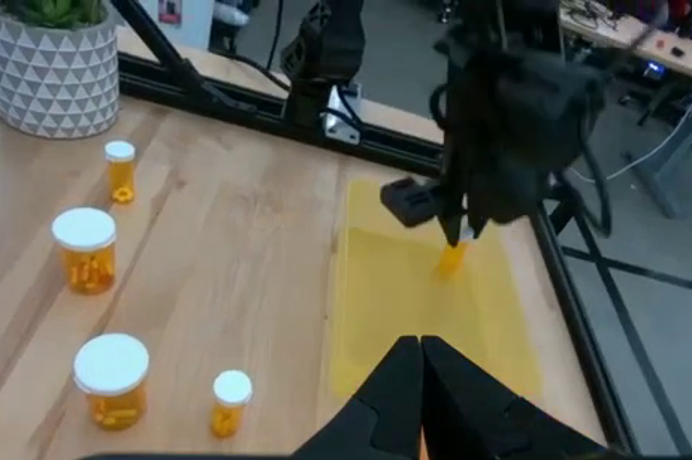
the white cap @ (109, 365) depth value ... 32 centimeters
the white cap @ (109, 365) left-right offset relative to the gripper ... Left: 18 centimeters
the white cap @ (109, 365) vertical displacement from end effector boresight, wrist camera ... Down: 11 centimeters
